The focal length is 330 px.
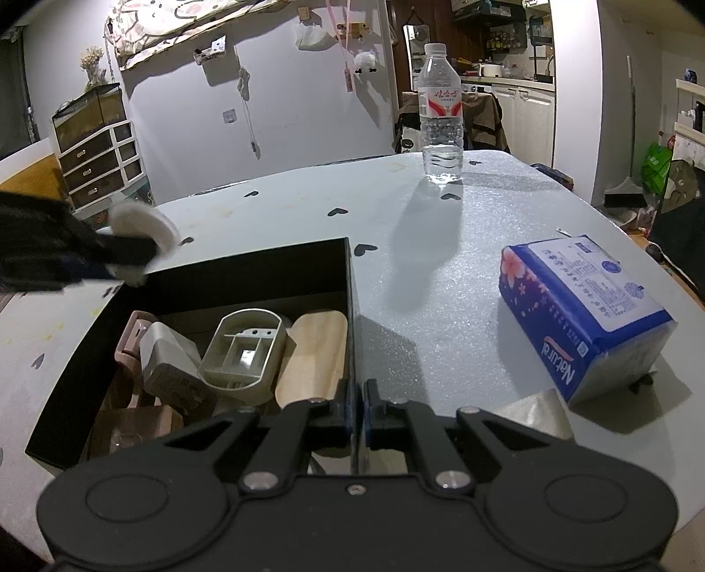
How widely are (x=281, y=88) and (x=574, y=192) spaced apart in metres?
1.589

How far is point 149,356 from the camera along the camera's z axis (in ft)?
0.592

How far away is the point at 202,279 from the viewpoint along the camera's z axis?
23.2 cm

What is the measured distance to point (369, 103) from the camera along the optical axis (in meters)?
1.133

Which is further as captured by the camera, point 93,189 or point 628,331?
point 93,189

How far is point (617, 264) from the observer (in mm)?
178

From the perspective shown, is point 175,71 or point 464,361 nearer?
point 464,361

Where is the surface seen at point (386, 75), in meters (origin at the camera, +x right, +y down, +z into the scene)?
(0.104, -0.901, 1.051)

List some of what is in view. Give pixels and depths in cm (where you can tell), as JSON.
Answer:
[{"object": "water bottle", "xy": [441, 119]}, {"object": "blue tissue pack", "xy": [582, 317], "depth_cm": 15.5}, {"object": "white heart-print table", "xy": [419, 247], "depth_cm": 32.9}, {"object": "white charger block", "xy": [170, 365], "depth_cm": 17.3}, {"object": "beige oval shell", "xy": [243, 357], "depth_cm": 19.9}, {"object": "black box", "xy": [350, 308]}]

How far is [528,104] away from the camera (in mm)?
1665

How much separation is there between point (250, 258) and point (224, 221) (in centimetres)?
29.5

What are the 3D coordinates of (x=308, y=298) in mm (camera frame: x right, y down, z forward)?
(-39, -5, 243)

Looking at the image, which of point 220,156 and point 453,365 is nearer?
point 453,365

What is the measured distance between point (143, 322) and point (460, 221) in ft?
1.126

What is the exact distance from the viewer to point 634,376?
0.516ft

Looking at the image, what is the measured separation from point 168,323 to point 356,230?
0.751 feet

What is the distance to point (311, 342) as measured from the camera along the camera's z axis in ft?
0.670

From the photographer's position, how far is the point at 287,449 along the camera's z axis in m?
0.066
